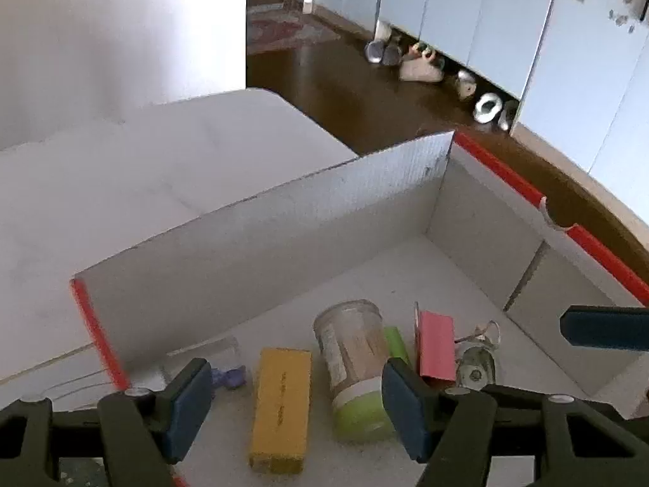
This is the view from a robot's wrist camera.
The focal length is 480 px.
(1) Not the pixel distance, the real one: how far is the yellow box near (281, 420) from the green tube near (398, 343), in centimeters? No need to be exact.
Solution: 9 centimeters
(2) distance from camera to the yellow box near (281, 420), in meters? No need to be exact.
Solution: 0.25 meters
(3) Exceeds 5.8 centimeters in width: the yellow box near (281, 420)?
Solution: No
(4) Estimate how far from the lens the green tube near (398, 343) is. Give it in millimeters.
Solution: 295 millimeters
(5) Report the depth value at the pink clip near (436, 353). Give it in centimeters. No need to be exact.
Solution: 28 centimeters
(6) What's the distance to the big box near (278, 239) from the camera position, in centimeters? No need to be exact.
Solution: 29 centimeters
